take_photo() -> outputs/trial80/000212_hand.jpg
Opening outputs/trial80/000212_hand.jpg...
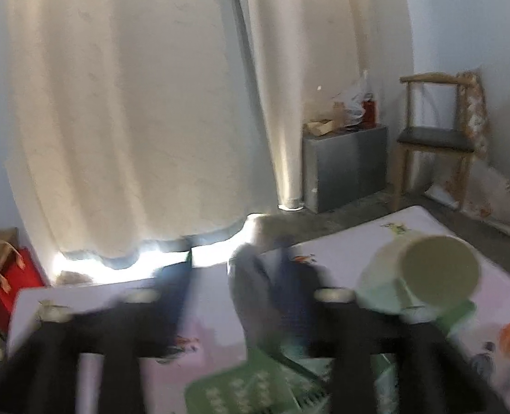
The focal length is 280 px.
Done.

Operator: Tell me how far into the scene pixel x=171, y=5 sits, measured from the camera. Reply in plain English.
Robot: 97.3 centimeters, roughly.
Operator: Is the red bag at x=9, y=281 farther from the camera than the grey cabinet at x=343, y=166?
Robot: No
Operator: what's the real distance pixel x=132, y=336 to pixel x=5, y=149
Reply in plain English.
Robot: The distance is about 126.6 centimeters.
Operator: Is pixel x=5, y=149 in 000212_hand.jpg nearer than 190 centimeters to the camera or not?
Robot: Yes
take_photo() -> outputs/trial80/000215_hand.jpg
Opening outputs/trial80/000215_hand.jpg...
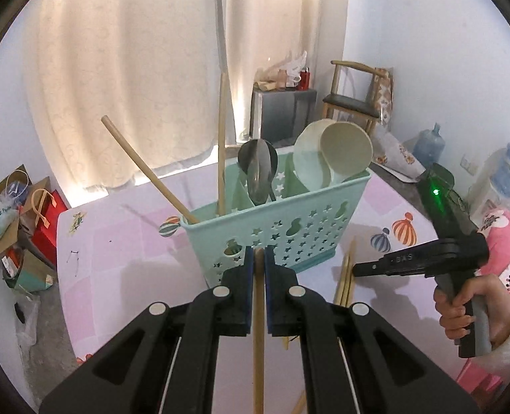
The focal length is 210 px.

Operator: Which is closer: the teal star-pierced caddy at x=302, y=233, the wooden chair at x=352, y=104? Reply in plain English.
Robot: The teal star-pierced caddy, it seems.
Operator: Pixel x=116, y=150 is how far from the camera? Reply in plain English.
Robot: It's 102.8 centimeters away.
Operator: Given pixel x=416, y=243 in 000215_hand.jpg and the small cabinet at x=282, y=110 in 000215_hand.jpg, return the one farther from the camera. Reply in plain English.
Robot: The small cabinet at x=282, y=110 in 000215_hand.jpg.
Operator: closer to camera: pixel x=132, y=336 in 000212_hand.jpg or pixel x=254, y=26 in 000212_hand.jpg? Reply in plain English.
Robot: Pixel x=132, y=336 in 000212_hand.jpg is closer to the camera.
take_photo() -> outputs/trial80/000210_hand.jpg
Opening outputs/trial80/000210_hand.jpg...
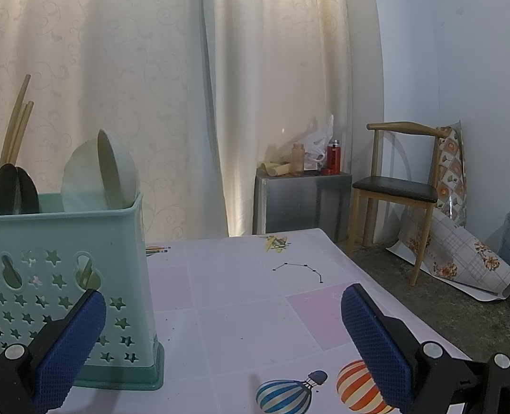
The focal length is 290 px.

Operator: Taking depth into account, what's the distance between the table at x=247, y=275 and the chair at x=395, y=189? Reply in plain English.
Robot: Estimated: 111.6 centimeters.
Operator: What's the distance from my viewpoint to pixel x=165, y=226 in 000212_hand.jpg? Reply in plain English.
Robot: Depth: 128.1 centimeters.
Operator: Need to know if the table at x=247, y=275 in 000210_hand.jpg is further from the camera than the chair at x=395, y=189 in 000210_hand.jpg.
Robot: No
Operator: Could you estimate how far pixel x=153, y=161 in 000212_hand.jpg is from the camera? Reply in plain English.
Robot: Approximately 115.3 centimeters.
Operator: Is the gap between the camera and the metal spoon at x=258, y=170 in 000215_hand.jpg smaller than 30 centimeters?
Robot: Yes
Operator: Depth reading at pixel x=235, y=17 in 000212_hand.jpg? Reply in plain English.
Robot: It's 110.3 centimeters away.
